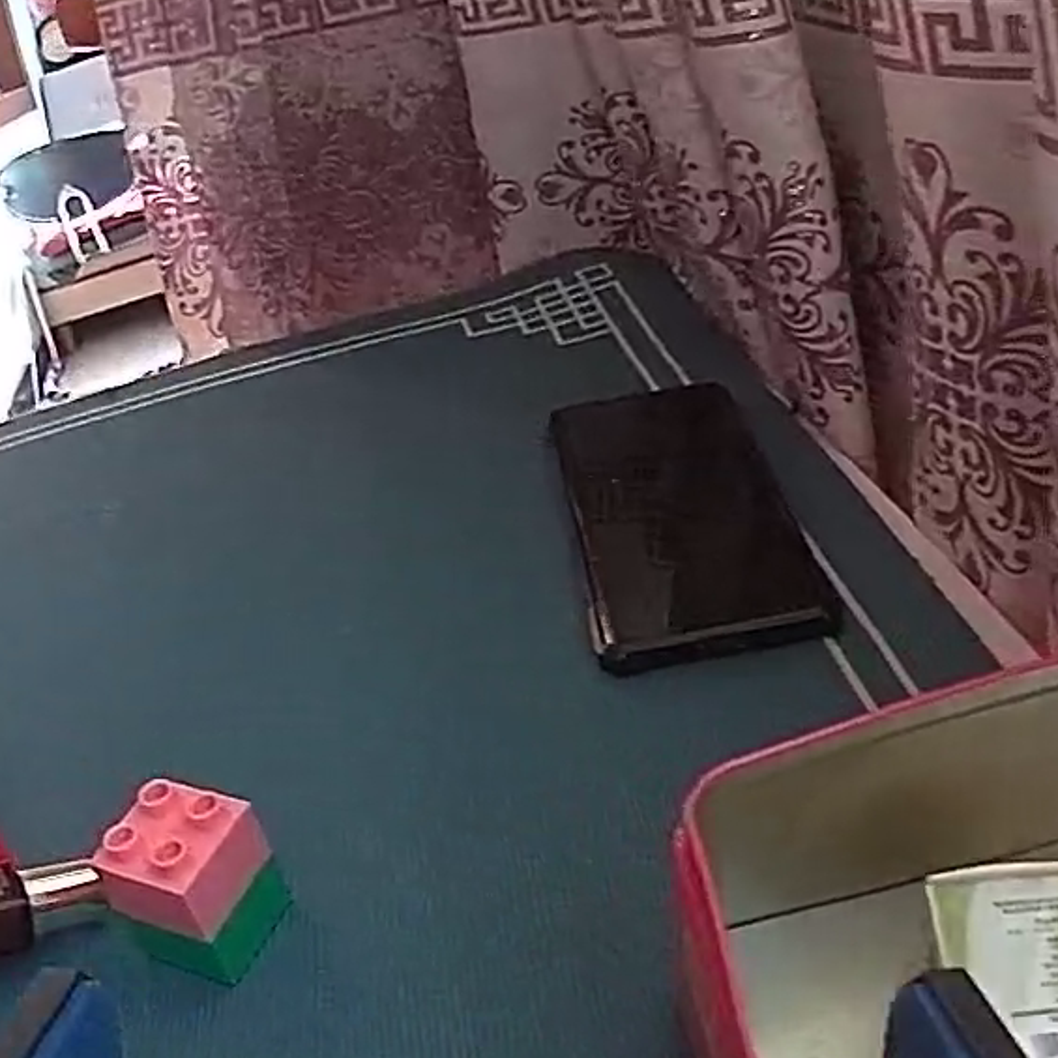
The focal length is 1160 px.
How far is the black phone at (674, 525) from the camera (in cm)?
41.2
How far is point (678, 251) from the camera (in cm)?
52.3
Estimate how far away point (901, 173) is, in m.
0.30
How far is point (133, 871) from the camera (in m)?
0.27
